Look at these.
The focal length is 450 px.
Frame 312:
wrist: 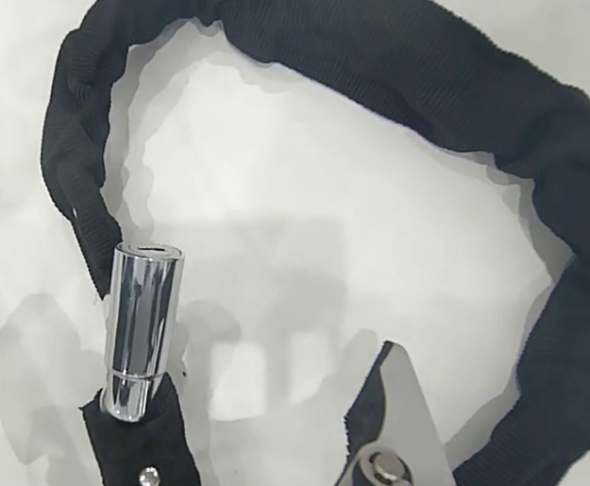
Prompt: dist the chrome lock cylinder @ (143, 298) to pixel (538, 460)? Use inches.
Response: 4.5 in

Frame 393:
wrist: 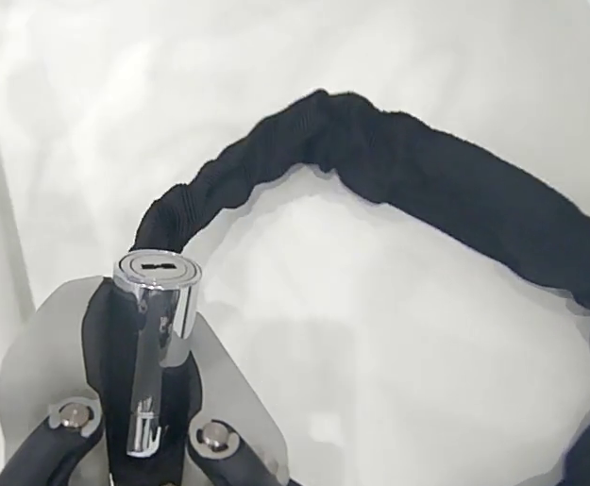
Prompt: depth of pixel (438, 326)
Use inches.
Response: 7.5 in

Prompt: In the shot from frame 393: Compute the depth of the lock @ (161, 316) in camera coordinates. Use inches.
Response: 3.8 in

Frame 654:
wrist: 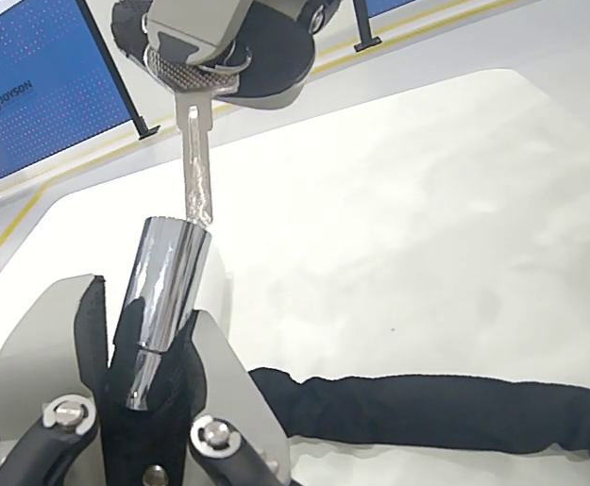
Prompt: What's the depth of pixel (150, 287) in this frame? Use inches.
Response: 4.4 in

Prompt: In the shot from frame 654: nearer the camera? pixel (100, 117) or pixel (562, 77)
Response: Pixel (562, 77)

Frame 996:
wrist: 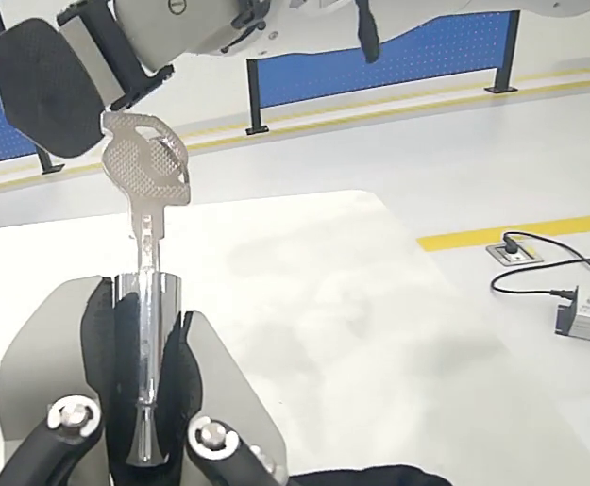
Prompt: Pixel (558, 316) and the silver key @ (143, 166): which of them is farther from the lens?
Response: Pixel (558, 316)

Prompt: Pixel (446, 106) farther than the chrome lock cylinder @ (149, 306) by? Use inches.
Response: 116.7 in

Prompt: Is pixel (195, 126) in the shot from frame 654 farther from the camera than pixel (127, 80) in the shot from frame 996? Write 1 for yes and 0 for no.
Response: 0

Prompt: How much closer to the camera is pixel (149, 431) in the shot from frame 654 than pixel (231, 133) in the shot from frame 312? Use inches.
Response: 2.5 in

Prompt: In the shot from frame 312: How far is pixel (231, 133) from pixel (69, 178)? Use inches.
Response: 2.3 in

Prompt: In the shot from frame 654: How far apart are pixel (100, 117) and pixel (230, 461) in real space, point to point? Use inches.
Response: 132.7 in

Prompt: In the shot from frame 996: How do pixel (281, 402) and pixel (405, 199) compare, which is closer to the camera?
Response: Pixel (281, 402)

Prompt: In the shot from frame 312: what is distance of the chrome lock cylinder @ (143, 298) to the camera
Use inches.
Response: 4.2 in

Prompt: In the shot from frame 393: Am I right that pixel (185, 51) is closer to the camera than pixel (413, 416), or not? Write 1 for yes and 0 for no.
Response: 0

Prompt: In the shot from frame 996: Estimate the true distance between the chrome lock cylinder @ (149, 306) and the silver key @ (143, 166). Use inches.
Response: 1.6 in

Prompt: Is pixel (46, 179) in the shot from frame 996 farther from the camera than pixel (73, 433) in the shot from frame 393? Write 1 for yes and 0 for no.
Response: 1

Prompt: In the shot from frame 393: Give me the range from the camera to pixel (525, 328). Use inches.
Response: 7.6 in

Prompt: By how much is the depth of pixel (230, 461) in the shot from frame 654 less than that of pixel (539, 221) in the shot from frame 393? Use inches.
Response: 4.1 in

